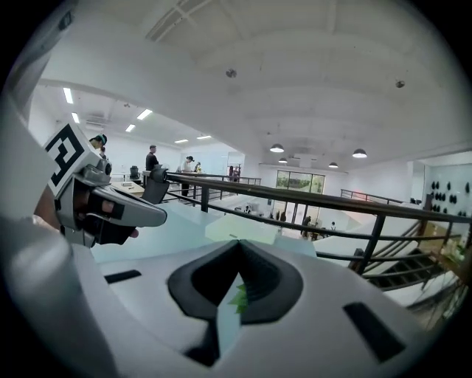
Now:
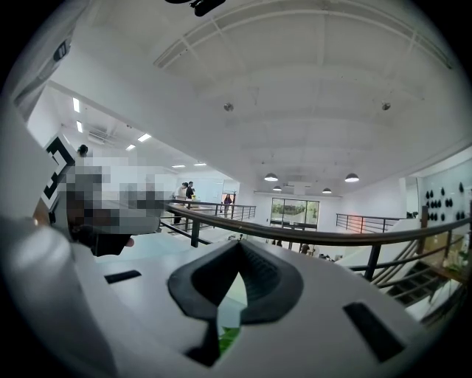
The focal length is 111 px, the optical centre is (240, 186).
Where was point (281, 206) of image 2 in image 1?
[286, 179]
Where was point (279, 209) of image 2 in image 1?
[284, 182]
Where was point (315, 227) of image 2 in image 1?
hidden
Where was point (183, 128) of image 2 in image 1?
[183, 99]
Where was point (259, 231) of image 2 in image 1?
[268, 193]
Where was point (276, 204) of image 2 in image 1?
[281, 177]
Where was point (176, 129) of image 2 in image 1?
[176, 101]
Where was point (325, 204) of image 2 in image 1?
[330, 179]
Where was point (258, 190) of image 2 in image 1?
[263, 162]
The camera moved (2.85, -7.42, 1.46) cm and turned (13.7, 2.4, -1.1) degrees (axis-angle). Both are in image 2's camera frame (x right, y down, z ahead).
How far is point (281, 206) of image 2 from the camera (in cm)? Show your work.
Same point in image 1: (286, 179)
Lens distortion: small
With the camera's turn undone = (286, 179) rotated by (-13.7, -2.4, 1.1) degrees = (281, 207)
Disparity in y = 207 - 206 = 1 px, too small to triangulate
Depth ≈ 715.5 cm
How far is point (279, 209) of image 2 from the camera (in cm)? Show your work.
Same point in image 1: (284, 182)
Lens distortion: small
With the camera's turn undone = (284, 182) rotated by (-13.7, -2.4, 1.1) degrees = (279, 210)
Disparity in y = 210 - 209 = 1 px, too small to triangulate
Depth ≈ 722.0 cm
